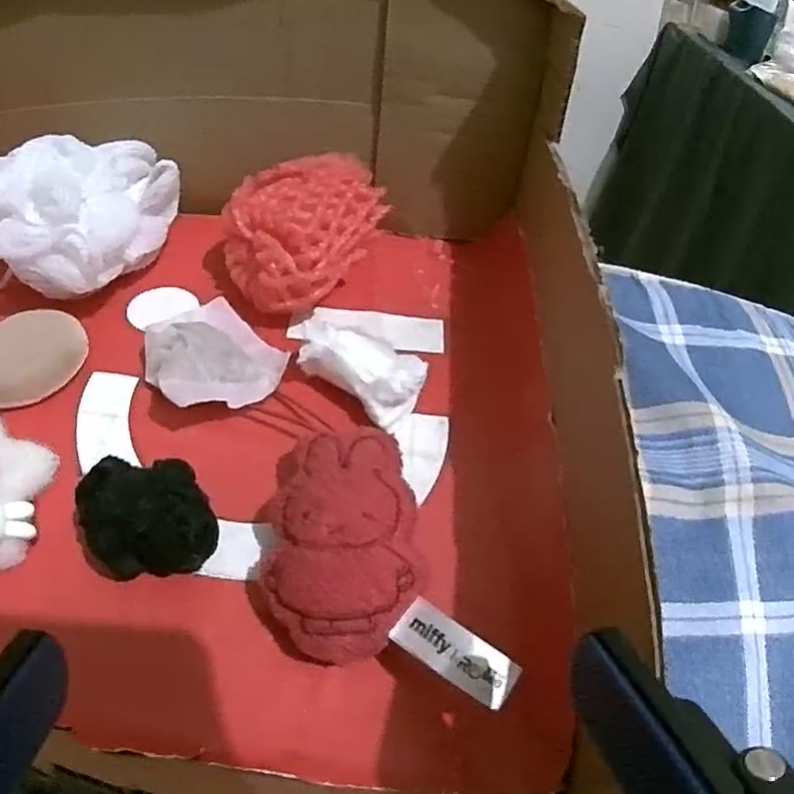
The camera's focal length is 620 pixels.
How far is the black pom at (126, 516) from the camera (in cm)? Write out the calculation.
Physical size ≈ 3.9 cm
Endpoints: (77, 522), (210, 507)
Size in pixels = √((210 − 77)² + (522 − 507)²) = 134 px
Depth = focal length × physical size / size in pixels = 620 × 3.9 / 134 = 18.0 cm
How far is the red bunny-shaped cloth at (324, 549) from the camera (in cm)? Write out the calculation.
Physical size ≈ 4.0 cm
Endpoints: (265, 558), (411, 537)
Size in pixels = √((411 − 265)² + (558 − 537)²) = 148 px
Depth = focal length × physical size / size in pixels = 620 × 4.0 / 148 = 16.8 cm
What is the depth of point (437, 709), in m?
0.16
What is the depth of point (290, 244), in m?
0.23
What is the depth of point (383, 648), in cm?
16.9
